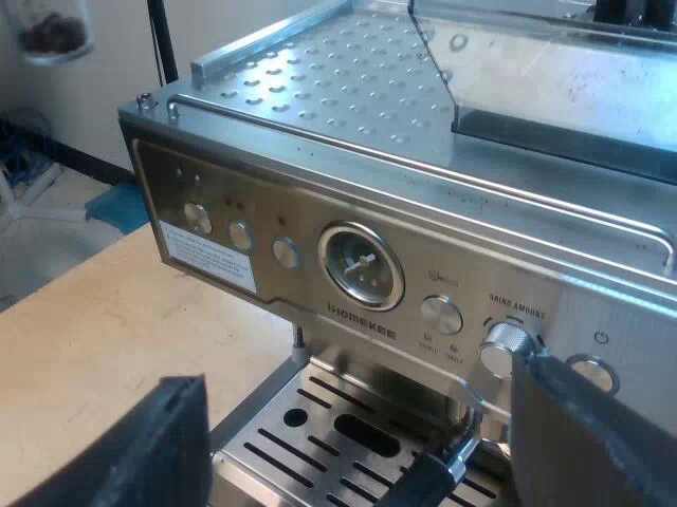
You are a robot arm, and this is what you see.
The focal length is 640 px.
(1) Let me know the depth of the spot at pixel (148, 279). Reply in plain English.
Solution: By my estimate, the spot at pixel (148, 279) is 29.6 inches from the camera.
(2) checking depth order, the drip tray at (316, 444) or the holder at (450, 461) nearer the camera? Reply in plain English.
Solution: Between the drip tray at (316, 444) and the holder at (450, 461), the one more in the foreground is the holder.
(3) Report the depth value at the knob at (506, 346). Reply in plain English.
Solution: The knob at (506, 346) is at a depth of 9.5 inches.
